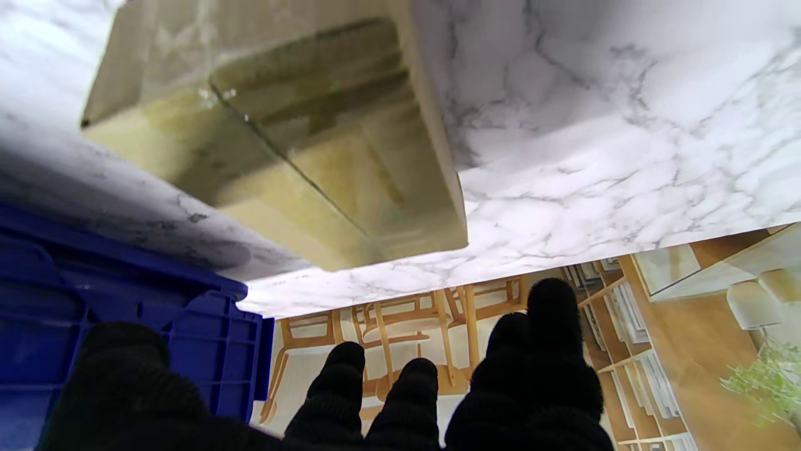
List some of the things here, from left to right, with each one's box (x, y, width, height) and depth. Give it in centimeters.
1. blue plastic crate: [0, 206, 273, 245]; 15.9 cm
2. cardboard box: [81, 0, 386, 270]; 8.7 cm
3. wooden chair: [260, 309, 84, 114]; 74.0 cm
4. wooden chair: [352, 291, 115, 109]; 72.1 cm
5. wooden chair: [444, 276, 82, 52]; 68.1 cm
6. green potted plant: [722, 337, 79, 89]; 52.7 cm
7. white lamp: [727, 280, 55, 50]; 57.4 cm

